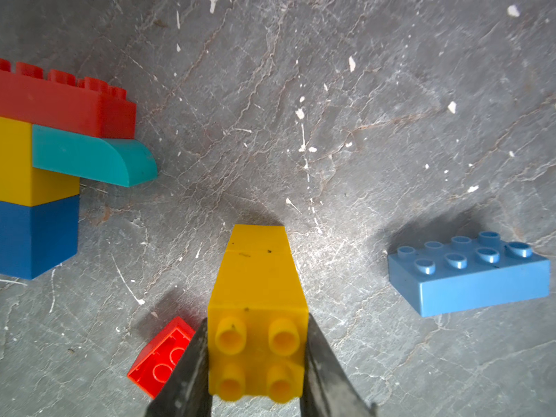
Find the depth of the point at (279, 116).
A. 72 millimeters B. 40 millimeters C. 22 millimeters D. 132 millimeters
D
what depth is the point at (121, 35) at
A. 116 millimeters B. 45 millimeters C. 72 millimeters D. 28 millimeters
A
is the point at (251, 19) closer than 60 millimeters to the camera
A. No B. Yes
A
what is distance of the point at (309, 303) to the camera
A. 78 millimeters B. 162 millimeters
B
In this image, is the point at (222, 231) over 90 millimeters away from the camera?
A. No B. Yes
B
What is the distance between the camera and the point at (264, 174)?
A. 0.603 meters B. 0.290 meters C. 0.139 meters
C
